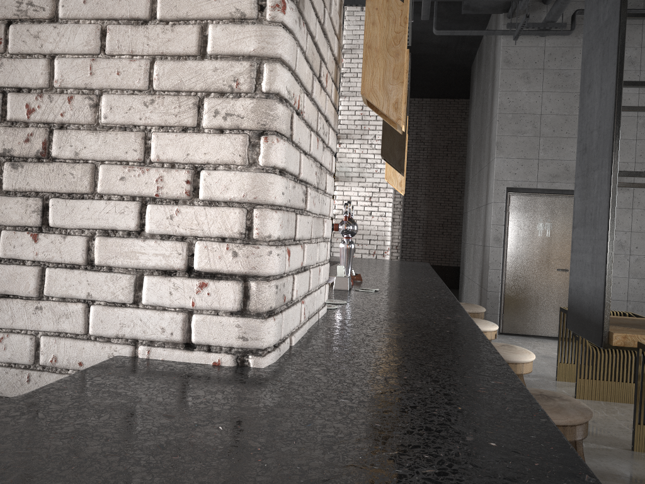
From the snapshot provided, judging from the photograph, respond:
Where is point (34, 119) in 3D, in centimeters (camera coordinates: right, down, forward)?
(-57, -22, 111)

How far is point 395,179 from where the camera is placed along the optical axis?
3.59 meters

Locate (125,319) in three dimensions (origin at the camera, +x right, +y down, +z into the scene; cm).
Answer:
(-38, 17, 108)

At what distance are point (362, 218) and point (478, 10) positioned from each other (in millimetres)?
3291

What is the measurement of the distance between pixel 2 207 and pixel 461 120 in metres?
14.5

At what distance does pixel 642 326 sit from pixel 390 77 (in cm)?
354

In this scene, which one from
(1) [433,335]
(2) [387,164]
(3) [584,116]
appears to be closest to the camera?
(1) [433,335]

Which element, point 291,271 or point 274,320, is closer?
point 274,320

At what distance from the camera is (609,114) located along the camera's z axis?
156 inches

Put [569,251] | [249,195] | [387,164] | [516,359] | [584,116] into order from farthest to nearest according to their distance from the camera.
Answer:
[569,251], [584,116], [387,164], [516,359], [249,195]

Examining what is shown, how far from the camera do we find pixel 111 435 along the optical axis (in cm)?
68

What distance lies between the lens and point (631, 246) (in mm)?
7552

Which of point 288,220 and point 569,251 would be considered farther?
point 569,251

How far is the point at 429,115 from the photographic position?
14789 millimetres

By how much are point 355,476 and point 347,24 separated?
820 cm

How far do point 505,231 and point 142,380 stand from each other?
24.9ft

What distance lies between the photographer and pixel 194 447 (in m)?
0.66

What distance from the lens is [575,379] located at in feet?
17.8

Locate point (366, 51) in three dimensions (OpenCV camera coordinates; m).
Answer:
(0.13, -0.53, 1.67)

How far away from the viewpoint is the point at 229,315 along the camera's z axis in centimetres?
105

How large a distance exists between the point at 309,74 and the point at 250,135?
33 cm

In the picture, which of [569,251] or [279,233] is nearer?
[279,233]

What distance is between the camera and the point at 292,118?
1.15 meters
